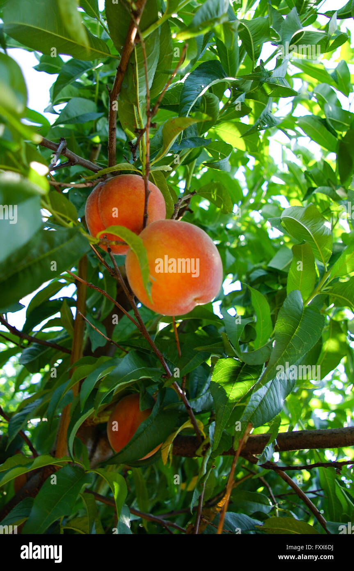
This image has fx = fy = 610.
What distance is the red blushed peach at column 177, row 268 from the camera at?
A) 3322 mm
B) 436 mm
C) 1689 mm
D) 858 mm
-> B
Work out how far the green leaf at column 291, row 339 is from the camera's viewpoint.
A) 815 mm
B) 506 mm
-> B
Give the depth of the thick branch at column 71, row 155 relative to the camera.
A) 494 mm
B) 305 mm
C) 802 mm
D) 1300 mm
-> A
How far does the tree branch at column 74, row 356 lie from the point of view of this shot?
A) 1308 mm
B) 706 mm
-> B
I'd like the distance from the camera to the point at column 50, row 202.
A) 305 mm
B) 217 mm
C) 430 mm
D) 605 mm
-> C
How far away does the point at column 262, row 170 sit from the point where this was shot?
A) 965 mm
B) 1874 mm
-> A
